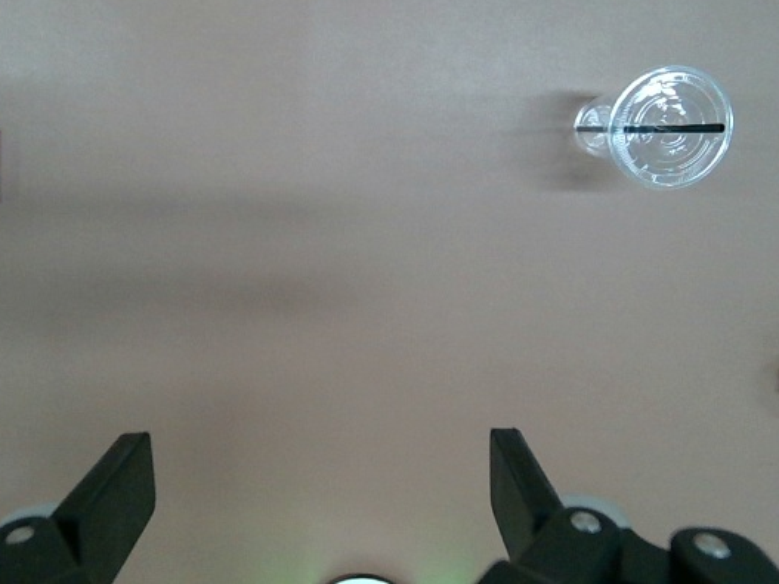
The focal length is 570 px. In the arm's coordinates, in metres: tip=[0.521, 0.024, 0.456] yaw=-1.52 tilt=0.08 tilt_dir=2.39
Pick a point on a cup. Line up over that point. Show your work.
Cup: pixel (670, 127)
Spot straight below the gripper: (371, 212)
Gap right in the picture ≈ 0.245 m
Gap up in the picture ≈ 0.087 m
Picture right, in the arm's axes = (cos(yaw), sin(yaw)) = (cos(-1.52), sin(-1.52)) = (0.051, -0.999)
Picture up, in the arm's axes = (-sin(yaw), cos(yaw)) = (0.999, 0.051)
Move = gap right × picture right + gap up × picture up = 0.245 × (0.051, -0.999) + 0.087 × (0.999, 0.051) = (0.099, -0.240) m
Target = tip + move = (0.521, 0.024) + (0.099, -0.240) = (0.620, -0.216) m
Distance to move = √(0.099² + (-0.240)²) = 0.260 m
Lined up already (within 0.02 m)? 0.260 ≥ 0.02, so no
